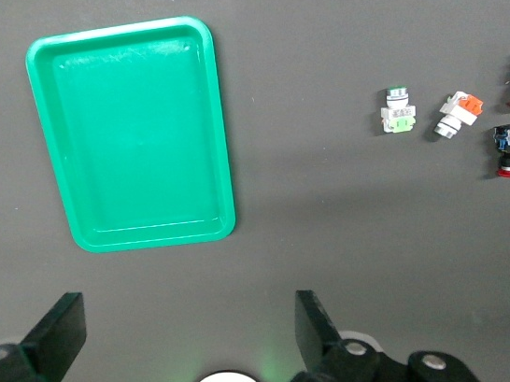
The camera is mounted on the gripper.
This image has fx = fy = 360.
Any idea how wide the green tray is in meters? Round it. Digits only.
0.26
